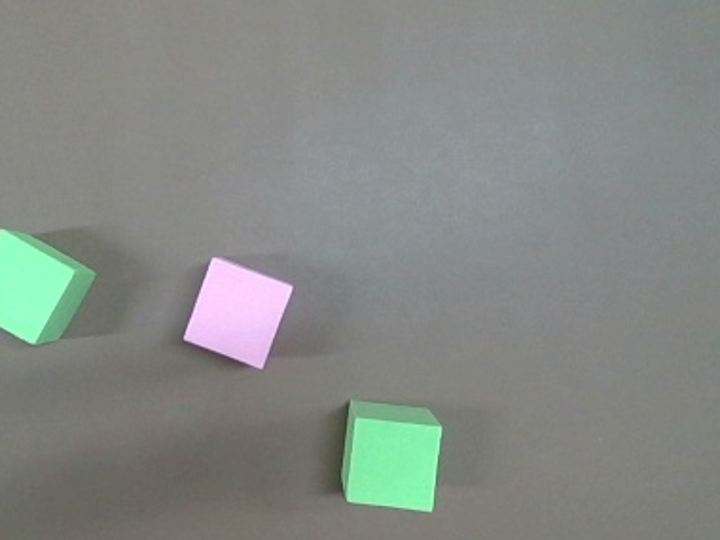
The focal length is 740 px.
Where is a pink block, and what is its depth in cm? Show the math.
Position in the image: (239, 304)
Opposite edges: (222, 353), (253, 271)
Span in the image = √((253 − 222)² + (353 − 271)²) = 88 px
Physical span ≈ 5.9 cm
Distance = focal length × physical span ÷ span in the image = 740 × 5.9 ÷ 88 = 49.6 cm
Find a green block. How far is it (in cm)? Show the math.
Position in the image: (29, 287)
Opposite edges: (4, 328), (50, 247)
Span in the image = √((50 − 4)² + (328 − 247)²) = 93 px
Physical span ≈ 6.3 cm
Distance = focal length × physical span ÷ span in the image = 740 × 6.3 ÷ 93 = 50.1 cm
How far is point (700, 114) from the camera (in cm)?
54.8
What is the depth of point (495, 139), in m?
0.551
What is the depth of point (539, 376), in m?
0.558
